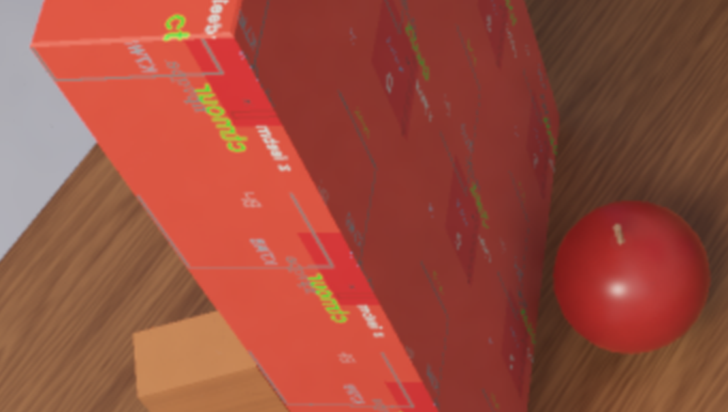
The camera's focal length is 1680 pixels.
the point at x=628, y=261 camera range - 63.1 centimeters
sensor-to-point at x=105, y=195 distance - 78.8 centimeters
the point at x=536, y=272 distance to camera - 69.1 centimeters
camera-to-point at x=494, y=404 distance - 61.6 centimeters
